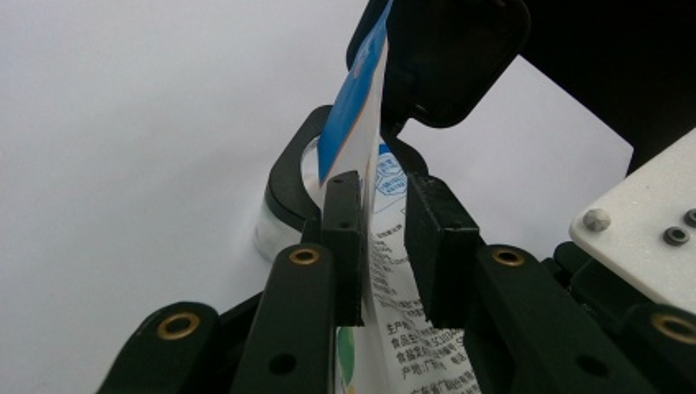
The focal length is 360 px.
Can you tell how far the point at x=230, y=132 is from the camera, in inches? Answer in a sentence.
The depth is 10.4 inches.
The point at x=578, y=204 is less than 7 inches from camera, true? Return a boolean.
false
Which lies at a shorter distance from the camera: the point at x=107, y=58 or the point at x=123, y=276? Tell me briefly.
The point at x=123, y=276, I think.
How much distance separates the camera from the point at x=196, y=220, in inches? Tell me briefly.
Roughly 8.9 inches from the viewpoint.
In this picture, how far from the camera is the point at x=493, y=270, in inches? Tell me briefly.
Around 2.7 inches.
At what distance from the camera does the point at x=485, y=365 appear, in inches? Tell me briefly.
Somewhere near 2.7 inches.
